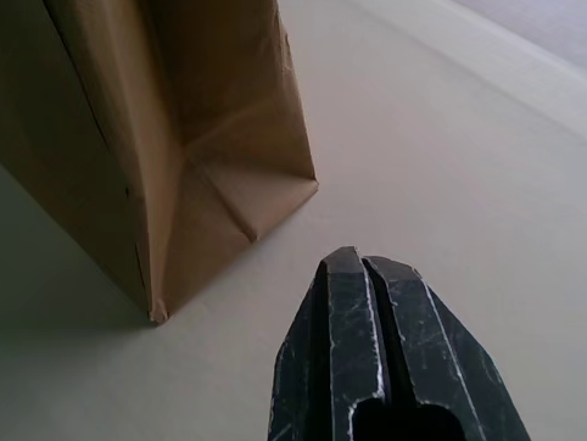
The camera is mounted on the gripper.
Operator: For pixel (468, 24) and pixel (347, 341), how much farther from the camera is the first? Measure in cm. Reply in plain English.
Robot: Pixel (468, 24) is farther by 16.9 centimetres.
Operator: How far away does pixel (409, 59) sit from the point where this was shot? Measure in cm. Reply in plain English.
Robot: It's about 21.9 centimetres away.
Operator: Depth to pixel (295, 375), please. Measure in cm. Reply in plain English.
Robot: Approximately 6.4 centimetres.
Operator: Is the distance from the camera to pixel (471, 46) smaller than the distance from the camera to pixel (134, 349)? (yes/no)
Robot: no
